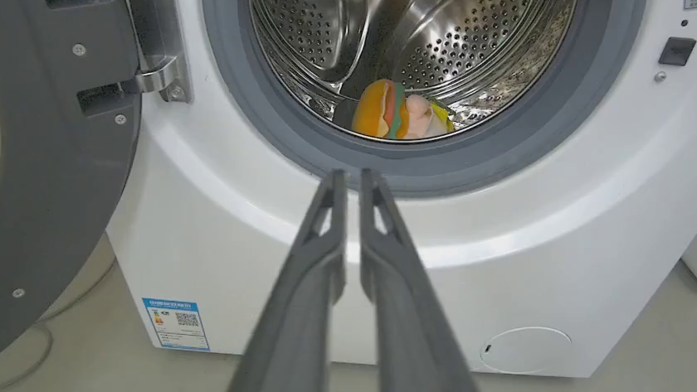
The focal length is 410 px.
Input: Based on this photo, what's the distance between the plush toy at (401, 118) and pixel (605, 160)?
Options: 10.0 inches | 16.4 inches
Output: 10.0 inches
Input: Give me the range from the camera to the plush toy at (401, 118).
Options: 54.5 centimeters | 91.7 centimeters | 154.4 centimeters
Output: 54.5 centimeters
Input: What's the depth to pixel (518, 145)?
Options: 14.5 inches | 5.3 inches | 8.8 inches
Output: 14.5 inches
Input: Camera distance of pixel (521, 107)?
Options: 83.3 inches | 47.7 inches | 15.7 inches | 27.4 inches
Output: 15.7 inches
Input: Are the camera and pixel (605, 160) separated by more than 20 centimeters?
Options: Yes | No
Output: Yes
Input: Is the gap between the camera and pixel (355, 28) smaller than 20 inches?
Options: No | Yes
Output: No
